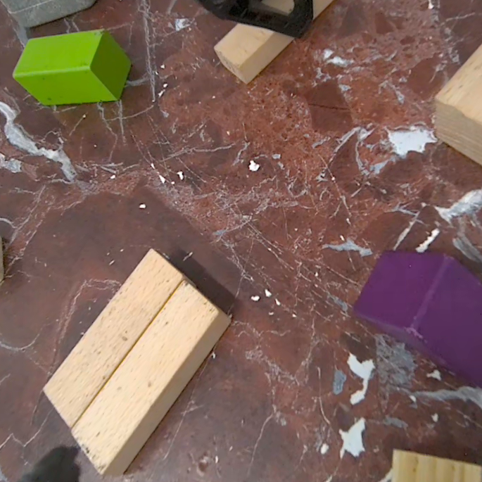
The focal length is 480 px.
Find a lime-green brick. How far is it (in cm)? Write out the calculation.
Location: (70, 67)
Edges: (13, 72), (130, 64)
Size in the image = √((130 − 13)² + (72 − 64)²) = 117 px
True size ≈ 7.1 cm
Distance = focal length × true size / size in the image = 480 × 7.1 / 117 = 29.1 cm
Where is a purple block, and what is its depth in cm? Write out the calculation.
Location: (422, 298)
Edges: (420, 350), (467, 270)
Size in the image = √((467 − 420)² + (350 − 270)²) = 93 px
True size ≈ 3.1 cm
Distance = focal length × true size / size in the image = 480 × 3.1 / 93 = 16.0 cm
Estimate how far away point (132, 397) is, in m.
0.197
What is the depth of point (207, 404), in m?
0.202
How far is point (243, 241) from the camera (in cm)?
23.1
